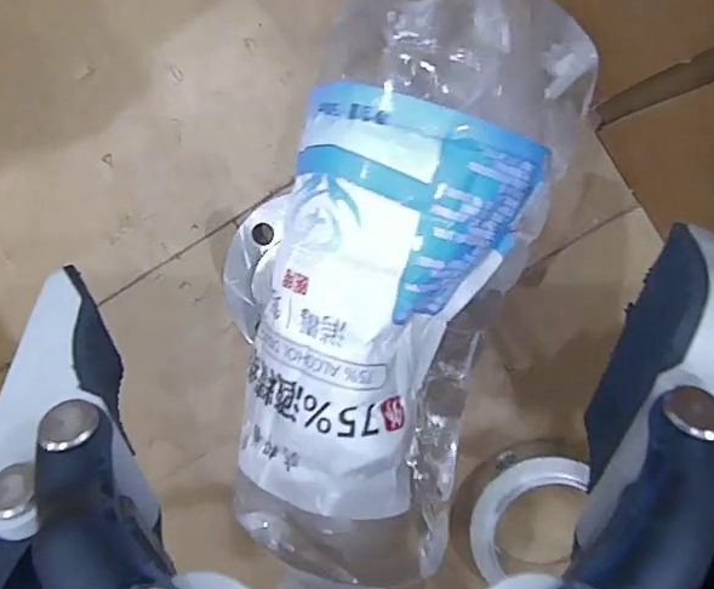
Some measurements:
What's the distance from my viewpoint to the point at (x=101, y=184) (inches)?
7.6 inches

Need to know the nearer one: the point at (x=480, y=491) or the point at (x=646, y=109).
the point at (x=646, y=109)

Depth-wise, how much farther is the point at (x=160, y=348) than the point at (x=83, y=569) (inches)?
5.1 inches

How far off is the point at (x=226, y=354) from whoever took this picture (inches)?
7.9 inches

please estimate depth for the point at (x=85, y=143)
I need it in inches.
7.6 inches

Taking depth into account, what's the distance between the point at (x=226, y=354) and the point at (x=160, y=348) (inches)?
0.8 inches

